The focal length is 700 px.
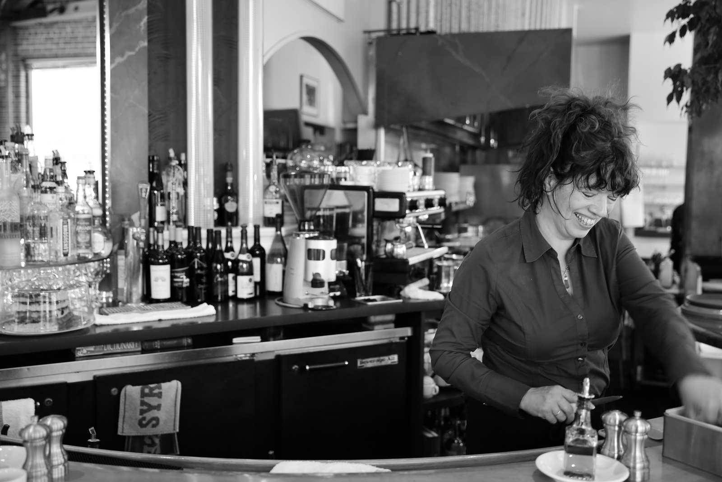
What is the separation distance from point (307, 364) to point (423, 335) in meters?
0.65

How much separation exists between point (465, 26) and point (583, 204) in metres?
4.02

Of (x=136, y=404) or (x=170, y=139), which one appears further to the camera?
(x=170, y=139)

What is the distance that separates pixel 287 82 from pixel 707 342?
4427mm

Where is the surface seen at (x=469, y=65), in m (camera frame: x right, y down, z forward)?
(0.73, -1.19, 4.72)

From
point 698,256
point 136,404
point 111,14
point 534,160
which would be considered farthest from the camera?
point 698,256

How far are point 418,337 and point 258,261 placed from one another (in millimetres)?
858

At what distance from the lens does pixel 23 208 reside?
2635 mm

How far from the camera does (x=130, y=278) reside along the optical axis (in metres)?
3.12

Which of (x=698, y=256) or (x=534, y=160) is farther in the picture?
(x=698, y=256)

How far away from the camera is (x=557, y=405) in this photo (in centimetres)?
159

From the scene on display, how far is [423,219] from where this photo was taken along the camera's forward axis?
494 centimetres

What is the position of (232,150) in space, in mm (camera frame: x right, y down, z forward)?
(-692, -485, 3748)

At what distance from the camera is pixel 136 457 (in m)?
1.49

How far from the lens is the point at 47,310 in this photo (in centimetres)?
252

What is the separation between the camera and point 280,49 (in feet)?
20.0

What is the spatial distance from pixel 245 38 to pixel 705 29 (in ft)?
7.45

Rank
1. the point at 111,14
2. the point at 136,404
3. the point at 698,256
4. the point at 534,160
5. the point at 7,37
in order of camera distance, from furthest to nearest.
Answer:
the point at 698,256, the point at 7,37, the point at 111,14, the point at 136,404, the point at 534,160

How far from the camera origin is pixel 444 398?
11.6ft

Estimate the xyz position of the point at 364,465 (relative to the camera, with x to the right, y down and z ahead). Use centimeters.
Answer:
(1, 46, 144)

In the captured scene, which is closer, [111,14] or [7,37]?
[111,14]

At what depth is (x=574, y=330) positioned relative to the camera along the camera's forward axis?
184cm

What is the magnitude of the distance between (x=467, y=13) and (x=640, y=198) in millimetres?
2435
